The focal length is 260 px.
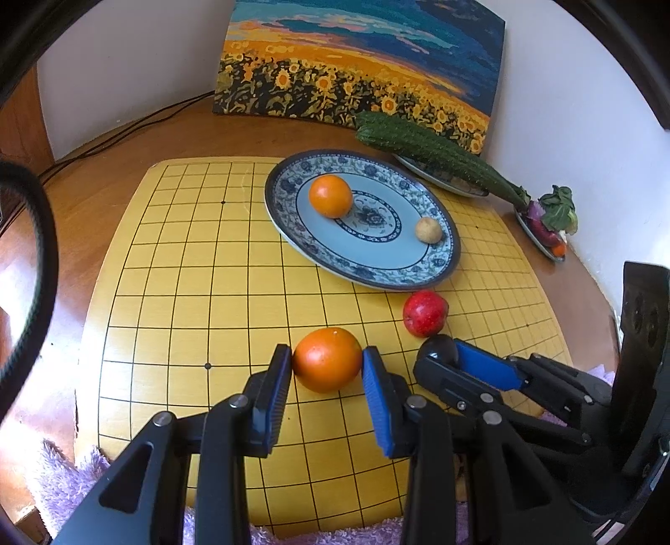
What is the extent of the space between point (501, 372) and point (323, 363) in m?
0.112

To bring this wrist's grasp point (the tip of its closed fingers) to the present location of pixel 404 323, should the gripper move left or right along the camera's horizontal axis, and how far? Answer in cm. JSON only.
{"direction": "right", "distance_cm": 5.3}

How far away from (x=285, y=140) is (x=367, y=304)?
0.241 metres

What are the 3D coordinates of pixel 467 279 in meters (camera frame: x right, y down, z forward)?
(0.133, -0.006, 0.211)

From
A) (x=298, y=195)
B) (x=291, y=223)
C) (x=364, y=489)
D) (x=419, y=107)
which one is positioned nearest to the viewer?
(x=364, y=489)

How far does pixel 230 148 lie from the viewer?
25.4 centimetres

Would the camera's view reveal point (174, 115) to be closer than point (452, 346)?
No

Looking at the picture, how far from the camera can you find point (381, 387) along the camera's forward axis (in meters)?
0.086

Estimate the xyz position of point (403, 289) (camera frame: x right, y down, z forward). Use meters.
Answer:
(0.051, 0.002, 0.159)

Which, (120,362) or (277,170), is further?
(277,170)

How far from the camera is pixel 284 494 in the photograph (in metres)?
0.096

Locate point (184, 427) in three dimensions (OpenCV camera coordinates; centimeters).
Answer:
(-4.7, 4.8, 6.8)

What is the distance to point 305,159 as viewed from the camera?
0.227m

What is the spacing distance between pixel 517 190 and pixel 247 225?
397 millimetres

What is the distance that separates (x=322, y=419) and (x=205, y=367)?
0.069m

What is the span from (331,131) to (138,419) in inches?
15.56

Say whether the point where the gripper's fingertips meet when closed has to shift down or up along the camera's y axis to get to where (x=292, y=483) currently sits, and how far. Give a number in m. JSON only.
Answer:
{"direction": "down", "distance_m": 0.064}

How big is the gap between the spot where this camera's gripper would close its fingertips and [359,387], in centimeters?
3.2

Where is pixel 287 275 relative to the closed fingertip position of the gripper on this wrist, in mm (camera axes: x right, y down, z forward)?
(-24, -42, 38)

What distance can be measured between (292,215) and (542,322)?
29.0cm

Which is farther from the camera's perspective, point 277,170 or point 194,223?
point 277,170

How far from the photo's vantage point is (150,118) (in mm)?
279

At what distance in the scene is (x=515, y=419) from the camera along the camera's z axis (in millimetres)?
73

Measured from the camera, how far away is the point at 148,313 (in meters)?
0.130

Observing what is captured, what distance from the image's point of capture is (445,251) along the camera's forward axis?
0.204 meters

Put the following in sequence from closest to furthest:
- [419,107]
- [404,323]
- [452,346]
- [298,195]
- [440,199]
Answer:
1. [452,346]
2. [404,323]
3. [298,195]
4. [440,199]
5. [419,107]

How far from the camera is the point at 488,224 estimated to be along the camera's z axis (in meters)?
0.287
